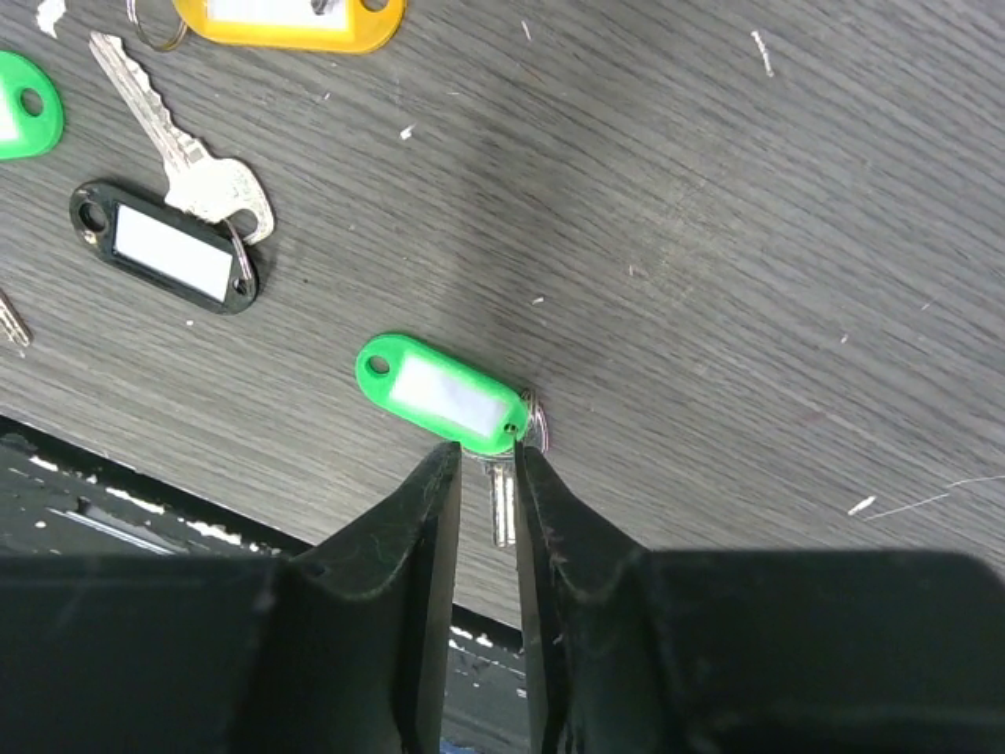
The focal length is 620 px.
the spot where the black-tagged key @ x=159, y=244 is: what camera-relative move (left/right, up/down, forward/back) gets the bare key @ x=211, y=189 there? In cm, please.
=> Left by 1.5 cm; down by 1.2 cm; forward by 0.5 cm
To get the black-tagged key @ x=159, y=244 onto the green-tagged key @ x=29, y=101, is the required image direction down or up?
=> Up
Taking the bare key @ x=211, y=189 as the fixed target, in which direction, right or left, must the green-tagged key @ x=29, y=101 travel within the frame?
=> Right
